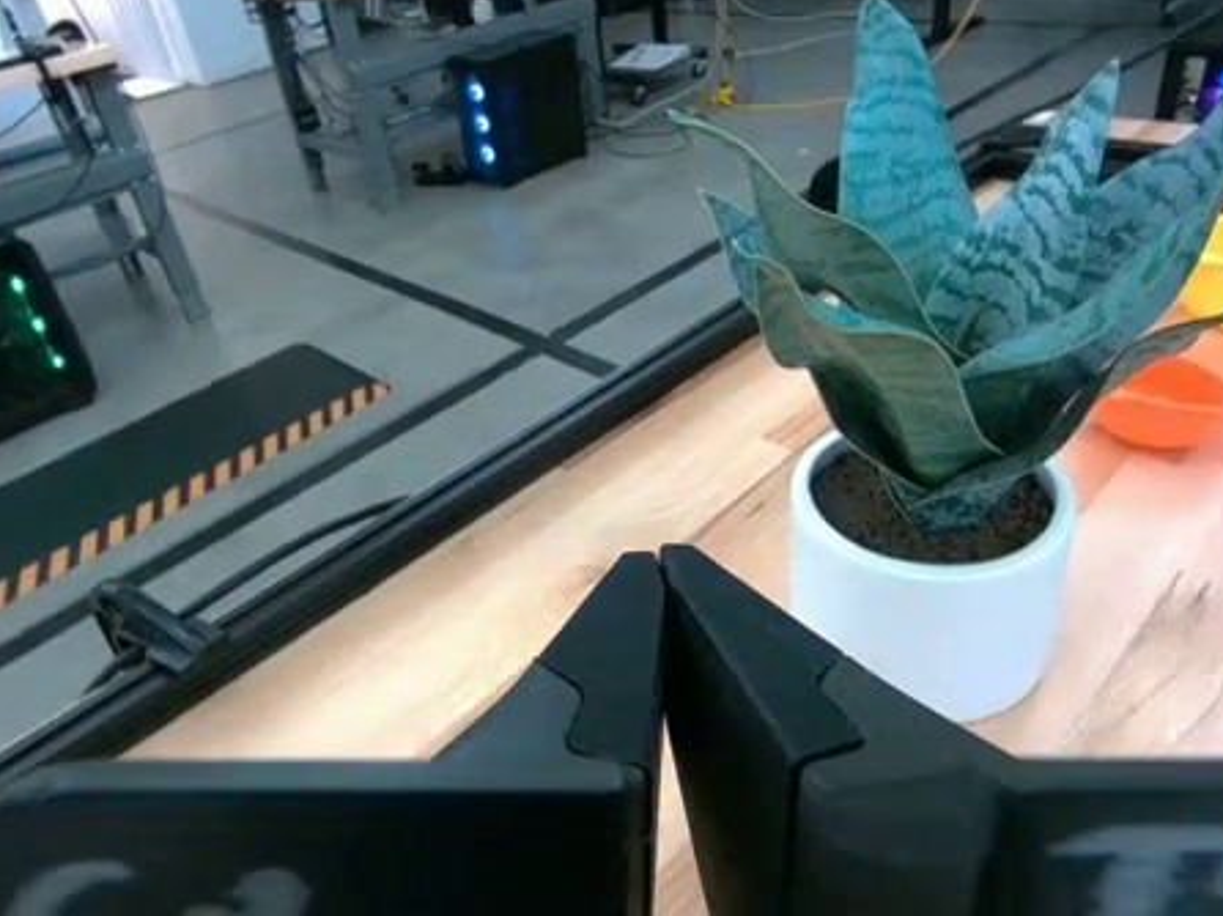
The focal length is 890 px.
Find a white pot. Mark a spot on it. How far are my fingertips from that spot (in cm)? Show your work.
Where the fingertips would meet: at (653, 587), depth ~ 11.0 cm
White pot: at (950, 629), depth ~ 29.6 cm
Forward = object depth - fingertip depth = 29.6 - 11.0 = 18.6 cm
Right of the fingertips ~ 11.7 cm
Down from the fingertips ~ 4.7 cm
Straight-line distance = sqrt(forward**2 + right**2 + down**2) = sqrt(18.6**2 + 11.7**2 + 4.7**2) = 22.5 cm
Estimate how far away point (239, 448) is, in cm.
209.5
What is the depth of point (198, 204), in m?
3.79
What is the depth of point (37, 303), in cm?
230.3
